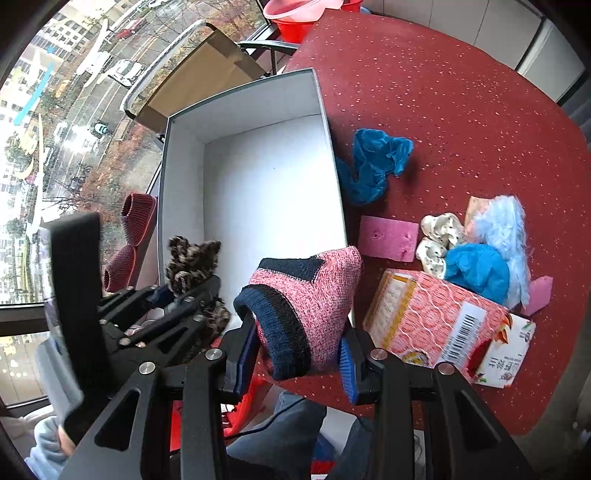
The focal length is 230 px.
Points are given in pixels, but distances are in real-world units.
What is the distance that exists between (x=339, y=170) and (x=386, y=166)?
2.26 inches

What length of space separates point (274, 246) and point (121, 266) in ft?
2.808

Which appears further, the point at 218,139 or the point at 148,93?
the point at 148,93

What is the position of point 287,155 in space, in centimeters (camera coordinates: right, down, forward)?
(-1.2, -12.8, 27.6)

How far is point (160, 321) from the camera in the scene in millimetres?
126

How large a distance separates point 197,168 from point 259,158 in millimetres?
92

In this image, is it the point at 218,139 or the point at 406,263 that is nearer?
the point at 406,263

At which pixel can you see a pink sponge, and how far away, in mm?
(388, 238), 234 mm

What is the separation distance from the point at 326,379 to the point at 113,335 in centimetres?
24.8

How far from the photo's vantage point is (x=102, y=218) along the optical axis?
1769mm

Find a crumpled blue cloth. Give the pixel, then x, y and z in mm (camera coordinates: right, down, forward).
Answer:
[373,166], at (88, -100, 237)

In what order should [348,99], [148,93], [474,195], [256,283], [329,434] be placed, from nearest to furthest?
[256,283] → [474,195] → [348,99] → [148,93] → [329,434]

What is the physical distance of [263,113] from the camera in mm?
254

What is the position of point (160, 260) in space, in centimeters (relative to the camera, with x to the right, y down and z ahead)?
(-16.3, 0.8, 23.5)

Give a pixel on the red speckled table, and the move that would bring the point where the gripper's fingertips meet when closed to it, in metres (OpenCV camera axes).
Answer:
(462, 111), offset (0.247, -0.251, 0.094)

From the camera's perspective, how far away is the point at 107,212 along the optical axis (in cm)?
175.7

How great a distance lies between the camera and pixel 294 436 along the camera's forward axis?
32.4 centimetres

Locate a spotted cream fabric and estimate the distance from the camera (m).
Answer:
[440, 240], 0.211 m

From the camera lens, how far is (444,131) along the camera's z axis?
0.232 metres

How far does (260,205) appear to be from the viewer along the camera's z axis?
283mm

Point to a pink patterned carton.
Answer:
(443, 325)

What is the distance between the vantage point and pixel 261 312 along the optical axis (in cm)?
9.3
